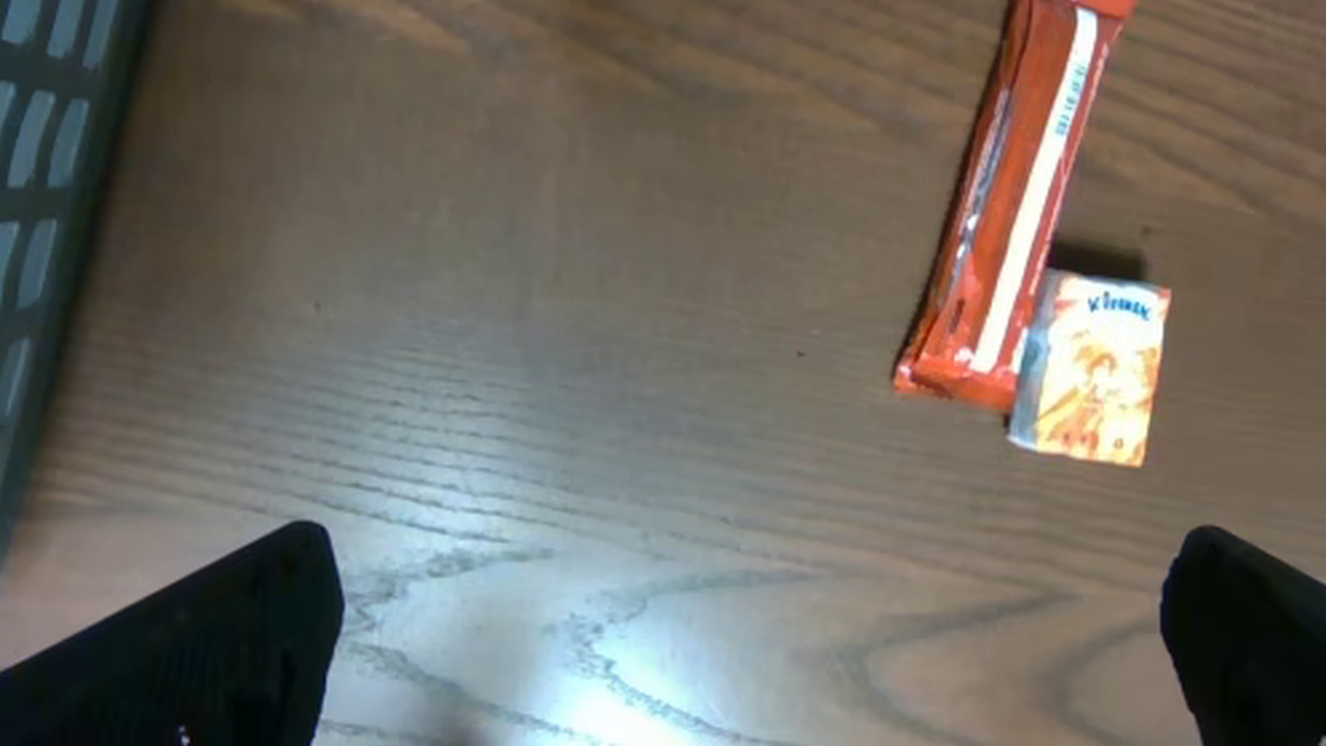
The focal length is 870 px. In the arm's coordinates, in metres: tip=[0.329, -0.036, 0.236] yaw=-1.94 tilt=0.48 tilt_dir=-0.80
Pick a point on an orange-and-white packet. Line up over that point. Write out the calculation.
Orange-and-white packet: at (1070, 12)
Spot straight below the gripper: (603, 339)
Offset right in the image: about 0.181 m
Offset up in the image: about 0.132 m
Image right, in the arm's axes = (cos(yaw), sin(yaw)) = (cos(-1.94), sin(-1.94)) = (-0.361, -0.933)
Image up, in the arm's axes = (-sin(yaw), cos(yaw)) = (0.933, -0.361)
Move = offset right * image right + offset up * image up = 0.181 * (-0.361, -0.933) + 0.132 * (0.933, -0.361) = (0.058, -0.217) m
New position = tip + move = (0.329, -0.036) + (0.058, -0.217) = (0.387, -0.253) m
Distance to move = sqrt(0.058^2 + (-0.217)^2) = 0.225 m
Already lined up (within 0.02 m)? 0.225 >= 0.02, so no
